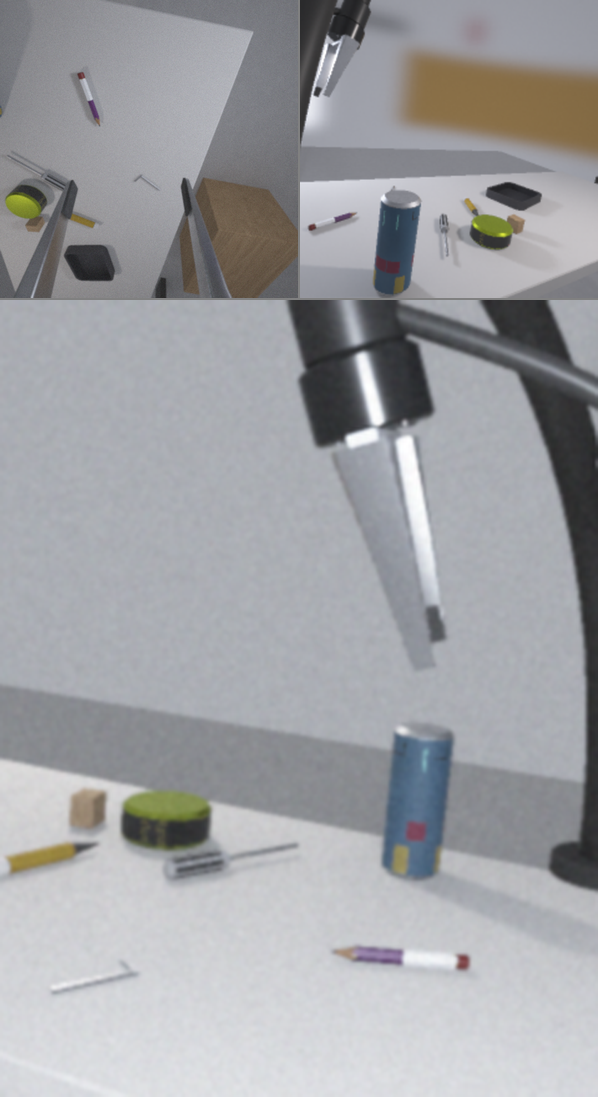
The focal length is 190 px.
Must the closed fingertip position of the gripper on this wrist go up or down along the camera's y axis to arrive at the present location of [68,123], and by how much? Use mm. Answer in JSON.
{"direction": "up", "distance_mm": 73}

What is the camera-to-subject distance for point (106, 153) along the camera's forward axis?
399 mm

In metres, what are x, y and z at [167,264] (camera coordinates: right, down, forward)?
(0.212, 1.296, 2.120)

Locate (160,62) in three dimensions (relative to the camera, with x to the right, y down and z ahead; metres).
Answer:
(0.018, -0.141, 0.306)

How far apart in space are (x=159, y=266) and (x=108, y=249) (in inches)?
6.60

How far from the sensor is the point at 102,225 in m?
0.512

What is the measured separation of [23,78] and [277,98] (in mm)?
1336

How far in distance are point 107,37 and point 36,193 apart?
37.7 cm

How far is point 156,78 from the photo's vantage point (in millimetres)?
319

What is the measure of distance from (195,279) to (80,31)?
1587 mm

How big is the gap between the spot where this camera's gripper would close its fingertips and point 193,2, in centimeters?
117.1

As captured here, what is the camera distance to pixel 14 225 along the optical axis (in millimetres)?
537

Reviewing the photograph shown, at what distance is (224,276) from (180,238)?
54.8 cm

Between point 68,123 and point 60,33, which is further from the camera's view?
point 68,123

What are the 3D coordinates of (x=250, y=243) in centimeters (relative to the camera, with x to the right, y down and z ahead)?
(60.1, 56.3, 112.1)

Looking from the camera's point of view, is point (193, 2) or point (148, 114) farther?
point (193, 2)

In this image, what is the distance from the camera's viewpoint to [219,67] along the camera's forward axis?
0.304 meters

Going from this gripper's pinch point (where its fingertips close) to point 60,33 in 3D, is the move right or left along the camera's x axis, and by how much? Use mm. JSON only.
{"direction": "left", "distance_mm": 124}

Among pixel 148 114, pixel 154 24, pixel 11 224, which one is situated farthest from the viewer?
pixel 11 224

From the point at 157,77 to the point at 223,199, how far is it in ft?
3.985

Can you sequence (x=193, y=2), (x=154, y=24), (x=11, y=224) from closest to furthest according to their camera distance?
1. (x=154, y=24)
2. (x=11, y=224)
3. (x=193, y=2)

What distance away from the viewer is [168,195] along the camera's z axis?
0.443 metres

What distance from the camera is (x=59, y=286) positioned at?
0.693m

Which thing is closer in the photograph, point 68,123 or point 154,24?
point 154,24

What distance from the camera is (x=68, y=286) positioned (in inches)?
27.11

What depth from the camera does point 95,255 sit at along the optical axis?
1.894 feet

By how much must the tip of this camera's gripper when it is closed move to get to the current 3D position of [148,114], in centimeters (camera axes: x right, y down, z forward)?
(1.2, -8.8, 22.0)
